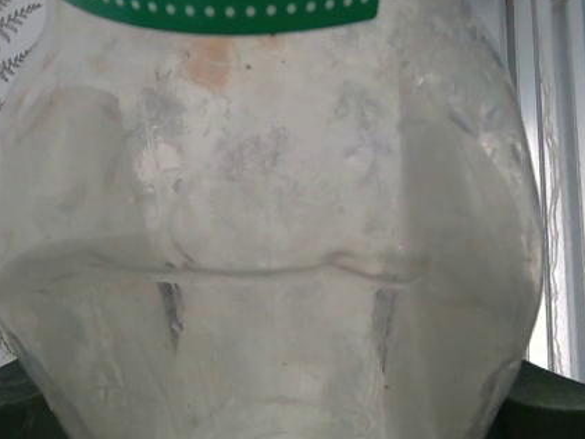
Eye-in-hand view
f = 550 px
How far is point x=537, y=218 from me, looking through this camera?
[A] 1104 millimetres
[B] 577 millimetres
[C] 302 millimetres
[C]

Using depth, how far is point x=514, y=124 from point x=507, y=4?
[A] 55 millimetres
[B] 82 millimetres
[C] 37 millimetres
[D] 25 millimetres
[B]

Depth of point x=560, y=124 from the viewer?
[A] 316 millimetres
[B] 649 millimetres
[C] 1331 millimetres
[A]

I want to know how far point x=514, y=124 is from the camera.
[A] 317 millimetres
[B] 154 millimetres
[A]

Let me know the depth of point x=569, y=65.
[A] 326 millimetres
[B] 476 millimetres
[A]

